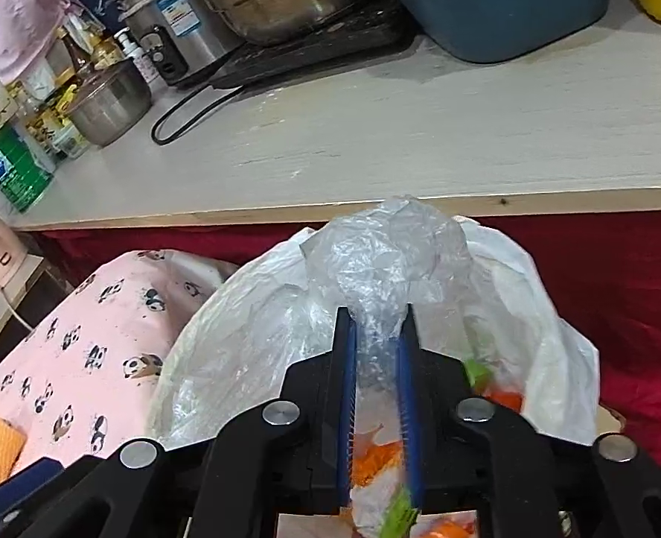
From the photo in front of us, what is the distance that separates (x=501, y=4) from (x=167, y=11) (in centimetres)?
58.1

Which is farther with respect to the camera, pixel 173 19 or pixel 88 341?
pixel 173 19

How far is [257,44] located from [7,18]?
0.954 meters

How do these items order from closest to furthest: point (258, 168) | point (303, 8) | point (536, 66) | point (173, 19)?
point (536, 66) < point (258, 168) < point (303, 8) < point (173, 19)

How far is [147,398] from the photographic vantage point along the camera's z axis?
31.7cm

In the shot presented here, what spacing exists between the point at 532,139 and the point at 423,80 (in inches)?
5.96

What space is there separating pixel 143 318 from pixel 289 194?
0.595ft

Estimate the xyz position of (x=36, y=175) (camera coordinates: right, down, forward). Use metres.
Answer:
(-0.684, -0.189, 0.894)

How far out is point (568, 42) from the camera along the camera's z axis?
1.016 ft

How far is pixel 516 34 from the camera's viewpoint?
0.308 m

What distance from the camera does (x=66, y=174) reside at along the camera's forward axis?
87.2 centimetres

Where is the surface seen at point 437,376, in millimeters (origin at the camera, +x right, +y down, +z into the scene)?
(21, 22, 90)

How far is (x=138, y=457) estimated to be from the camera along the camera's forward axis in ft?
0.225

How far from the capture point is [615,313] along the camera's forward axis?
433 millimetres

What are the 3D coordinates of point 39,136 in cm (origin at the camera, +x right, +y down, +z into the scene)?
(-76.5, -31.1, 99.0)

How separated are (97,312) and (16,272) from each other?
0.600 meters

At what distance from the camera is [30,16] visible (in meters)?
0.958

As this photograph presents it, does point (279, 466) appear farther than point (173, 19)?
No

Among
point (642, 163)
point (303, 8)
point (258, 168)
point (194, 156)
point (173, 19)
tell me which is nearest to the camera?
point (642, 163)

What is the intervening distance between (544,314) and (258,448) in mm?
151

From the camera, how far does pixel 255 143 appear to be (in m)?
0.451

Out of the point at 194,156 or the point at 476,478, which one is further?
the point at 194,156

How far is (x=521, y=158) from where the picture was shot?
0.834 feet
